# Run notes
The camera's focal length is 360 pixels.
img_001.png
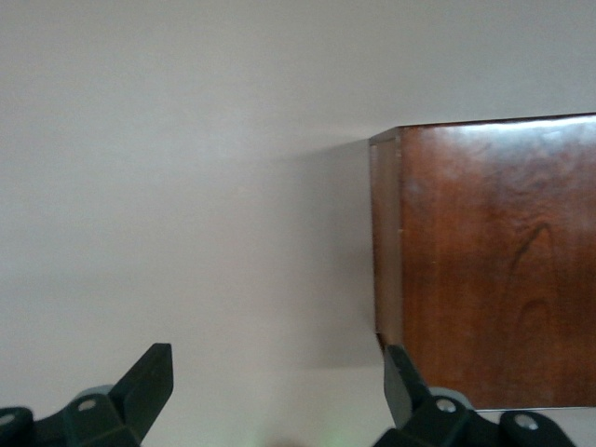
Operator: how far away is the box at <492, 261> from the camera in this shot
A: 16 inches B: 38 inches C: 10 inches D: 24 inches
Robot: A
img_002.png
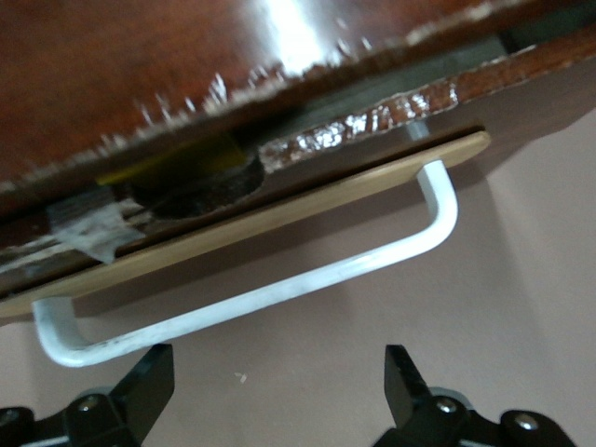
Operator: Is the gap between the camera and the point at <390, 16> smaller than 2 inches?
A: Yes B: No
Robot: B
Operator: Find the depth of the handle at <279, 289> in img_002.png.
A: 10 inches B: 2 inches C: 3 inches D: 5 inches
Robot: D
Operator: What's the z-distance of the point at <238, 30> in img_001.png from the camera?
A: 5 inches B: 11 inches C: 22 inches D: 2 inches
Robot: C
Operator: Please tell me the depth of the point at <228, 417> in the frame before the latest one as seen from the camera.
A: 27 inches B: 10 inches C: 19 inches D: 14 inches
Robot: A
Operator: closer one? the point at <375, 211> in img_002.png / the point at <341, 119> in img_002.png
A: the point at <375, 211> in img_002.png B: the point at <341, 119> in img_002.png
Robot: B
